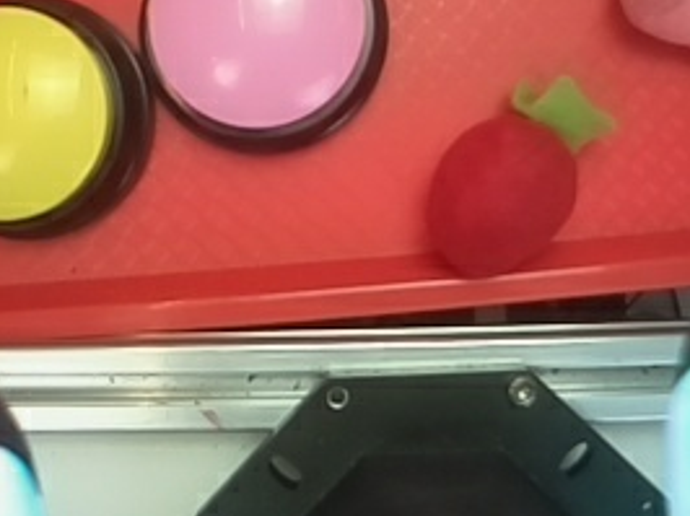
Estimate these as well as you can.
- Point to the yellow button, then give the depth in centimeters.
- [6, 112], 28.9 centimetres
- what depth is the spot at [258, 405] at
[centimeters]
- 32.6 centimetres.
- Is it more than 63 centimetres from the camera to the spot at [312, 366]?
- No.
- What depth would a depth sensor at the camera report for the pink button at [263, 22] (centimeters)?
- 28.8 centimetres.
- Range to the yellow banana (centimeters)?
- I can't find the yellow banana in this picture.
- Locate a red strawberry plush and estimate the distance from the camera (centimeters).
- [501, 190], 28.4 centimetres
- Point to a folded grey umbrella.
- I'd need a view that shows the folded grey umbrella, and this one doesn't.
